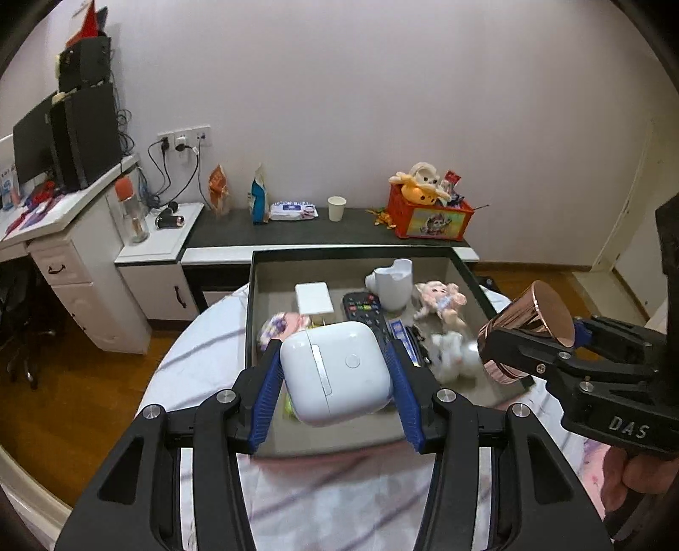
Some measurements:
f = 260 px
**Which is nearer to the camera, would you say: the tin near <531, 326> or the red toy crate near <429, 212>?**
The tin

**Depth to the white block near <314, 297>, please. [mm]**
303 mm

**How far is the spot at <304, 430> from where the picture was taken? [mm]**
214 mm

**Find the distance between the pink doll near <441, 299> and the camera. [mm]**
299 mm

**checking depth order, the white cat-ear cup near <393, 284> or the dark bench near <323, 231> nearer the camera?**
The white cat-ear cup

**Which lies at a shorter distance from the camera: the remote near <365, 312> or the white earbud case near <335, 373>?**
The white earbud case

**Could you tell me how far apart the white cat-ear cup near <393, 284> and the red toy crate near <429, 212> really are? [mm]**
777 mm

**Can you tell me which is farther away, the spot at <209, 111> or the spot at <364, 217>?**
The spot at <364, 217>

